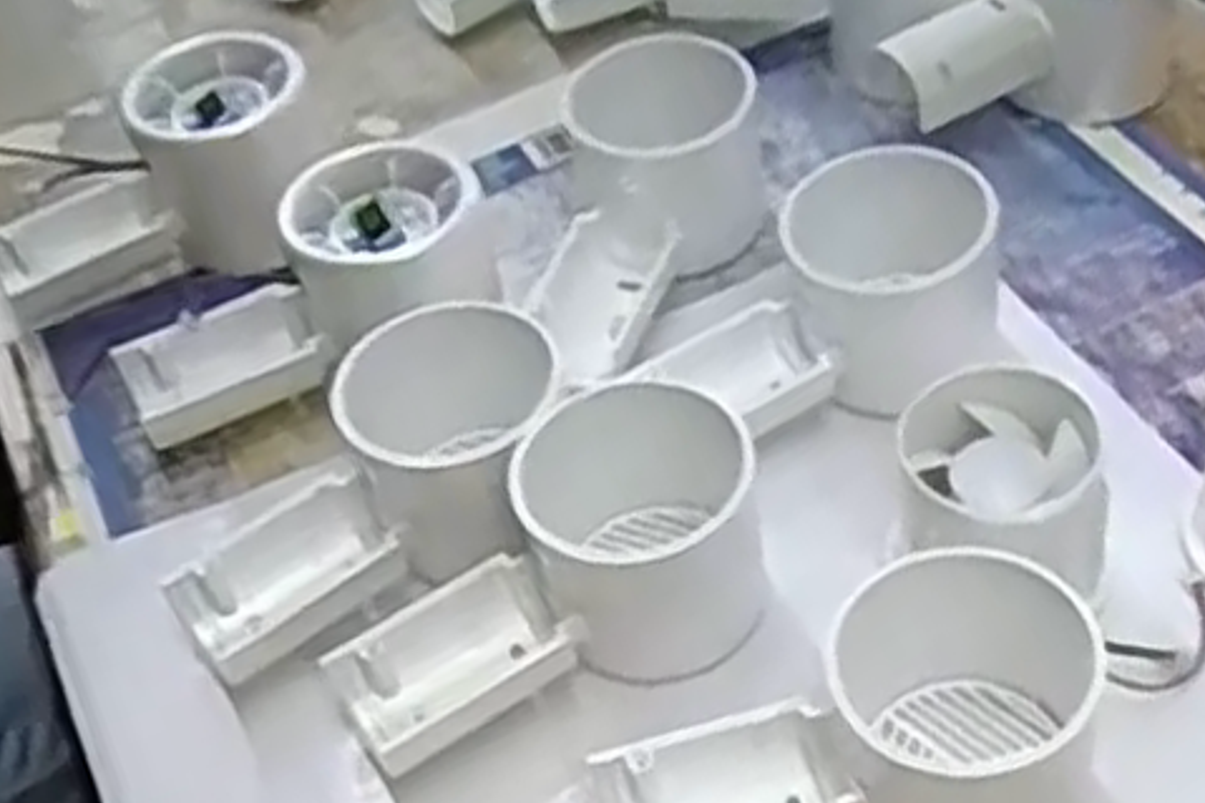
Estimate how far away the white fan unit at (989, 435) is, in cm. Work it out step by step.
Edges: (922, 392), (1093, 604)
Actual size ~ 7.0 cm
Apparent size = sqrt((1093 - 922)**2 + (604 - 392)**2) = 272 px
Focal length ~ 1620 px
Depth = focal length * actual size / apparent size = 1620 * 7.0 / 272 = 41.7 cm
